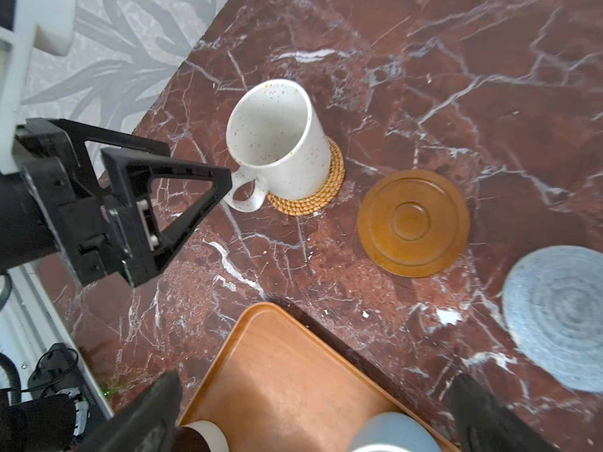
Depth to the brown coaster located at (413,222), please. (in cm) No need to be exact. approximately 28 cm
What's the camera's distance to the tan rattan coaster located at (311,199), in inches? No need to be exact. approximately 13 in
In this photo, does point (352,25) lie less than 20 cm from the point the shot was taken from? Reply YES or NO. NO
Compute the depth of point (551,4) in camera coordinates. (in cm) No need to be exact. approximately 30 cm
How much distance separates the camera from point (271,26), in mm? approximately 443 mm
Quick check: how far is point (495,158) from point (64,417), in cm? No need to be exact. approximately 56 cm
